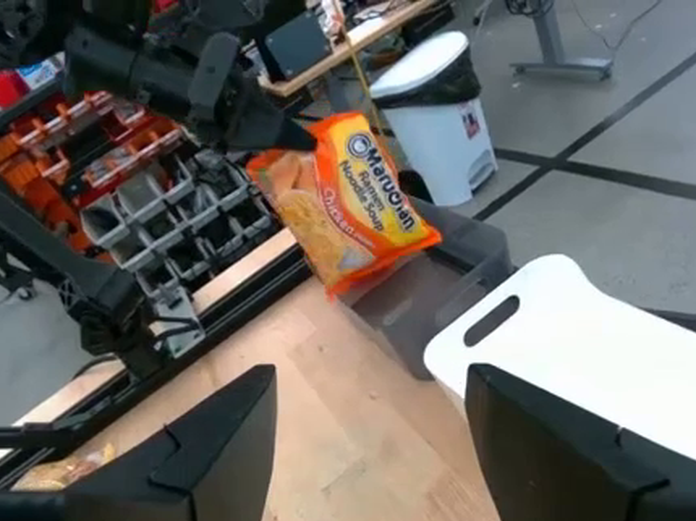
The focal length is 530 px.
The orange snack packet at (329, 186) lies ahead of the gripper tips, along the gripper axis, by 0.367m.
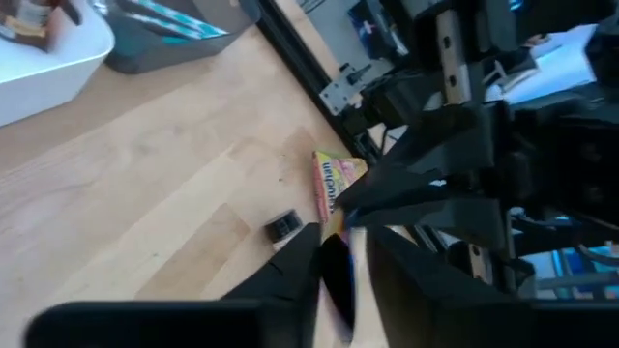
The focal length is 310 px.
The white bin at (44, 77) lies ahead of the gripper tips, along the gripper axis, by 0.135m.
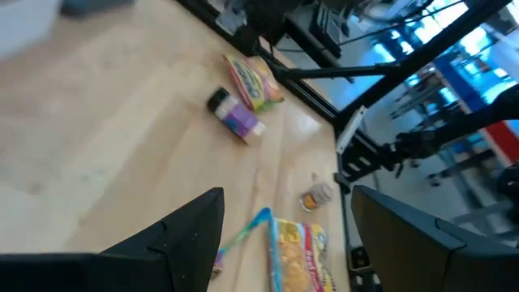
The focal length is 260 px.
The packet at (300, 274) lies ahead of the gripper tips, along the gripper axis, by 0.182m.
